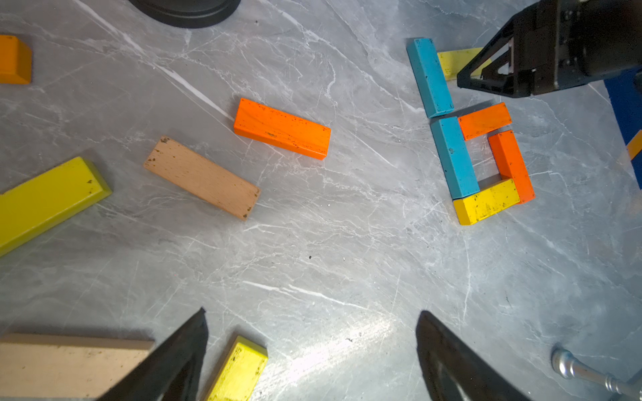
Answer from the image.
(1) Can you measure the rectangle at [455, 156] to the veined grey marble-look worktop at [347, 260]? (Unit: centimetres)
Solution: 17.3 cm
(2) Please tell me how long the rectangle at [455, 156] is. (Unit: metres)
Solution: 0.090 m
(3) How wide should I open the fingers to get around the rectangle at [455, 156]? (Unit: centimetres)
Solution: 3.4 cm
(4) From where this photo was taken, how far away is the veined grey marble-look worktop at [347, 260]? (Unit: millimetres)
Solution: 222 mm
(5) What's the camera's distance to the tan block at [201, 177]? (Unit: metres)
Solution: 0.184 m
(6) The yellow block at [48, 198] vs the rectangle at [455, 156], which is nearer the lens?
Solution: the yellow block
